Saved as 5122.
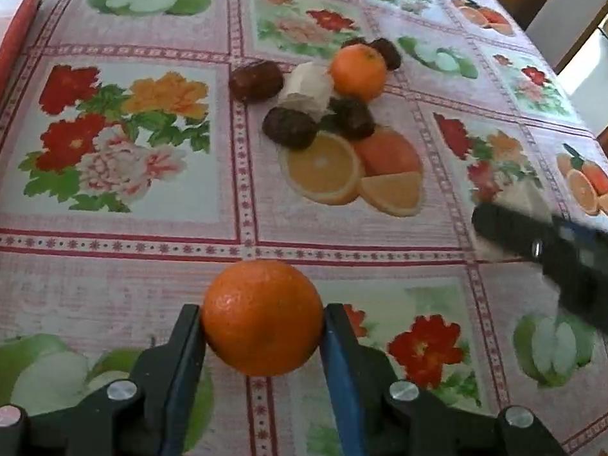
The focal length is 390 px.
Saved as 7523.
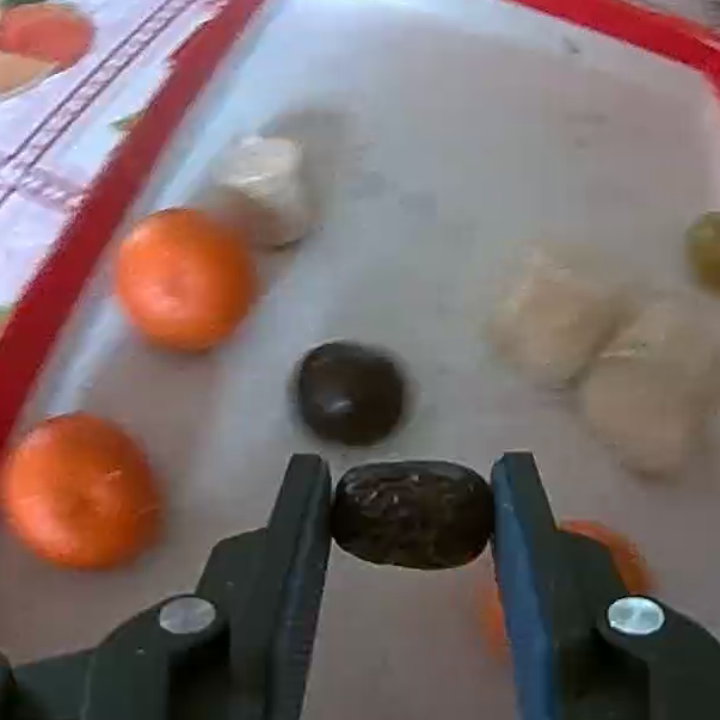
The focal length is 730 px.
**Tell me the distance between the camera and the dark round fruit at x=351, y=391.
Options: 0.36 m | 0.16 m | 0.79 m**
0.16 m

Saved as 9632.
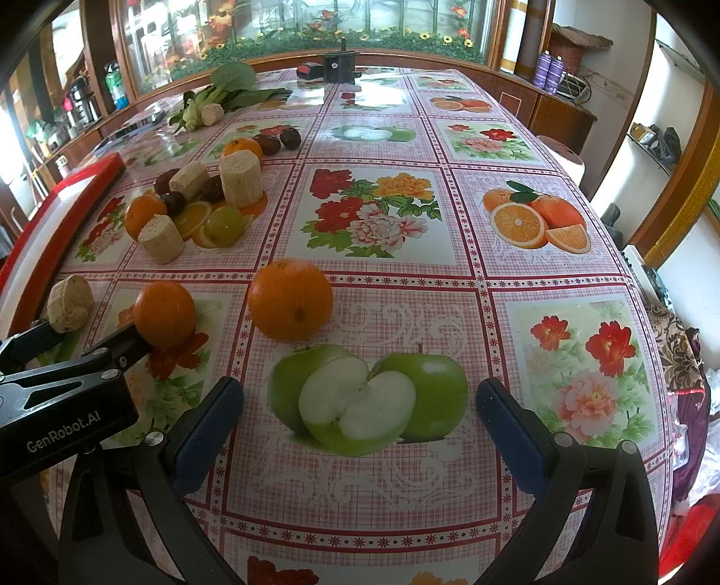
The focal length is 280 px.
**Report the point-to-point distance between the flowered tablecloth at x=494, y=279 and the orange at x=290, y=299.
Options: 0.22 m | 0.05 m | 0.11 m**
0.11 m

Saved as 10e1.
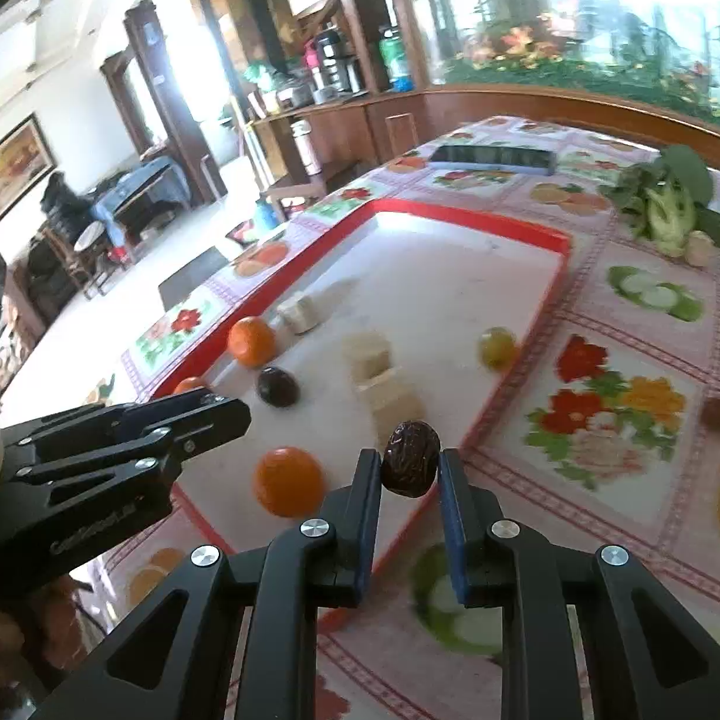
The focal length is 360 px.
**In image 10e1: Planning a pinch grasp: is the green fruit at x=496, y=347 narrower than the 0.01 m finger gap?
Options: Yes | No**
No

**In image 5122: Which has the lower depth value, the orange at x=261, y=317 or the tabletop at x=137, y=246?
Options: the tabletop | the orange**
the orange

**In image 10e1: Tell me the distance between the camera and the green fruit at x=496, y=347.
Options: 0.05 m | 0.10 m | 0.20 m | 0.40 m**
0.20 m

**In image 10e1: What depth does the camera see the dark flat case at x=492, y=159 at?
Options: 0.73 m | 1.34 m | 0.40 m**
0.40 m

